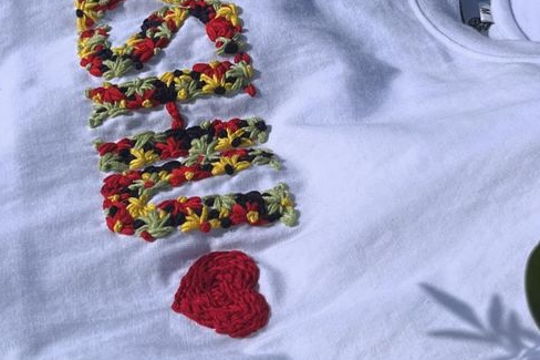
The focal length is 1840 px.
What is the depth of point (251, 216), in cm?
94.9
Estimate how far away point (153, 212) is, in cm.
95.1
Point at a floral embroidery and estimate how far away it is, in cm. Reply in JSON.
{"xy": [168, 86], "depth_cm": 101.4}
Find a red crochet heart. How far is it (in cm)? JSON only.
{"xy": [222, 294], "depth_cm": 91.4}
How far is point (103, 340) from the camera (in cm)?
89.3
